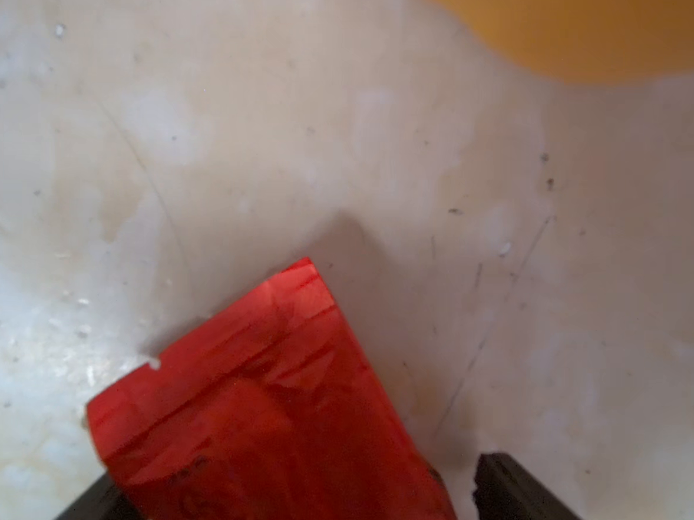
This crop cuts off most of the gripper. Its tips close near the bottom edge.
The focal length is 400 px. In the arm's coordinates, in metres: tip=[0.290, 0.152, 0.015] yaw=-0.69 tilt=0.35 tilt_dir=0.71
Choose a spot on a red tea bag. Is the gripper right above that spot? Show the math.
Red tea bag: at (276, 435)
Where the gripper would land: (309, 490)
Error right in the picture ≈ -0.008 m
Error up in the picture ≈ 0.022 m
Picture right, in the arm's axes = (cos(yaw), sin(yaw)) = (cos(-0.69), sin(-0.69)) = (0.771, -0.637)
Picture up, in the arm's axes = (-sin(yaw), cos(yaw)) = (0.637, 0.771)
Move = error right * picture right + error up * picture up = -0.008 * (0.771, -0.637) + 0.022 * (0.637, 0.771) = (0.008, 0.022) m
Goal = tip + move = (0.290, 0.152) + (0.008, 0.022) = (0.298, 0.174) m
Length of the move = sqrt(0.008^2 + 0.022^2) = 0.023 m
Lined up (within 0.02 m)? 0.023 >= 0.02, so no
